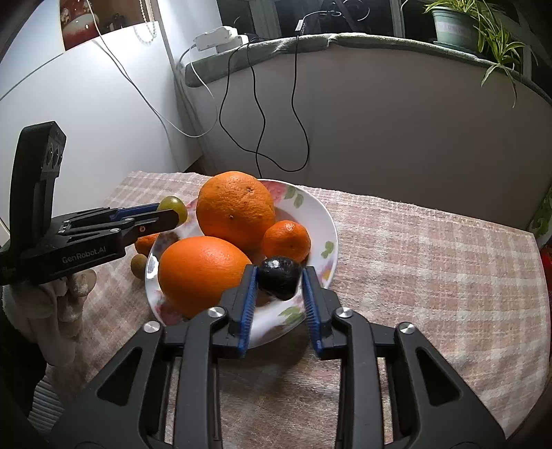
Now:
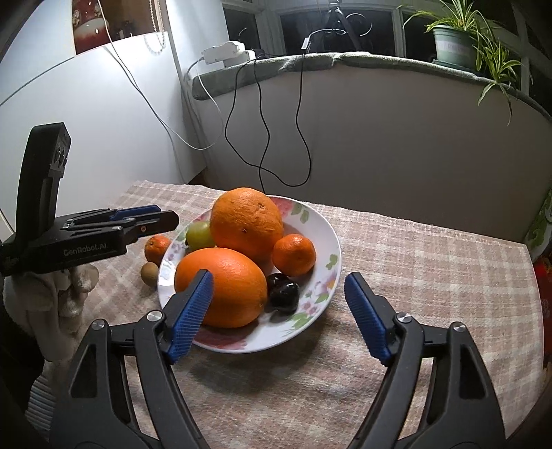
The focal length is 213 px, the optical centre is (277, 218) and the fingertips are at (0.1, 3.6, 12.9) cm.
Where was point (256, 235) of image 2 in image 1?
[244, 221]
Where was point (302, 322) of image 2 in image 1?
[294, 317]
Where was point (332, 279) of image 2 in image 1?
[328, 268]
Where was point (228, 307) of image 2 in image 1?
[212, 301]
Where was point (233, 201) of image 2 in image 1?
[219, 185]
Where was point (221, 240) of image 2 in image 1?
[207, 228]
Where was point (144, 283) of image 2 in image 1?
[134, 276]
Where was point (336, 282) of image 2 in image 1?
[333, 272]
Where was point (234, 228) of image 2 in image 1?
[220, 214]
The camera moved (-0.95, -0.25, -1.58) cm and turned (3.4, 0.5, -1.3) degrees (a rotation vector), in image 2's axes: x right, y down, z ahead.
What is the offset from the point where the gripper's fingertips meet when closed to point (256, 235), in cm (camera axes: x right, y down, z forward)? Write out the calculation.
In image 1: (244, 221)
Lens distortion: small
Without the rotation = (244, 221) rotated by (-3.4, -0.5, 1.3) degrees = (242, 233)
Shift in x = 242 − 256 = -14 px
Pixels from centre = 242 − 277 = -35 px
Depth = (focal length × move right − pixels from centre × move ahead) / shift = (213 × (-0.95) − (-35) × (-1.58)) / (-14) = (-202.35 − 55.3) / (-14) = -257.65 / (-14) = 18.4 cm
Right of the camera = (x − centre x) × depth / focal length = (256 − 277) × 18.4 / 213 = -1.8 cm
Down from the camera = (y − centre y) × depth / focal length = (235 − 218) × 18.4 / 213 = 1.5 cm
Offset = (right, down, depth) − fingertips = (-1.8, 1.5, 18.4) − (0.1, 3.6, 12.9) = (-1.9, -2.1, 5.5) cm
Between the fingers? no
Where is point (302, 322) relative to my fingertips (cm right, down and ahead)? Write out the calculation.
In image 1: (294, 317)
Lens distortion: too large to triangulate
Depth ≈ 13.9 cm
Right of the camera ≈ 1.8 cm
Down from the camera ≈ 7.4 cm
Offset = (right, down, depth) − fingertips = (1.8, 7.4, 13.9) − (0.1, 3.6, 12.9) = (1.7, 3.8, 1.0) cm
Between the fingers? no
